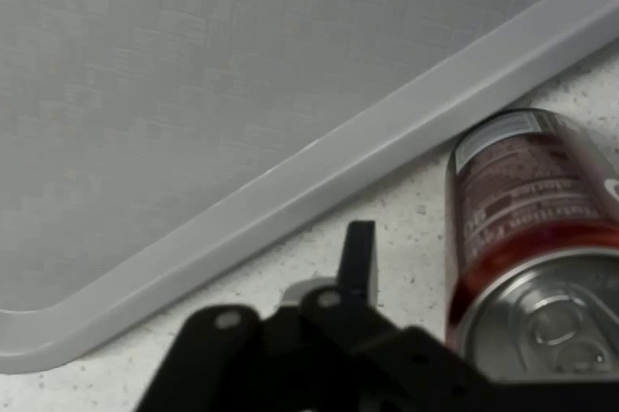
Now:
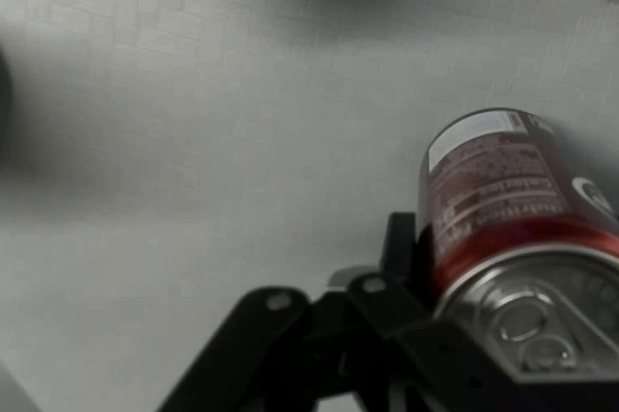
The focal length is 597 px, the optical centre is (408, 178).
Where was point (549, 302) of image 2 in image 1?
moved
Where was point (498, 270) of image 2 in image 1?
moved
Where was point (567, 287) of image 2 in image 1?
moved
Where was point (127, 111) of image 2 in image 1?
out of view
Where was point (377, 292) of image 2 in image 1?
on the gripper
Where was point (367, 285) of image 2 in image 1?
on the gripper
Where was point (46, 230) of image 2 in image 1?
out of view
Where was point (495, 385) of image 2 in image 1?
on the gripper
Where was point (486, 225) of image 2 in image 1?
moved
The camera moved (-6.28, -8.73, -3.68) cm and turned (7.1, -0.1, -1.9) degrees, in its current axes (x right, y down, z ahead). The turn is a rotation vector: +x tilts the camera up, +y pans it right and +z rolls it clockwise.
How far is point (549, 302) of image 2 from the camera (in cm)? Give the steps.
In image 1: it moved, so can't triangulate
Depth ~ 12.8 cm
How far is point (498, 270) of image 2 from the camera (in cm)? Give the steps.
In image 1: it moved, so can't triangulate
Depth ~ 12.6 cm
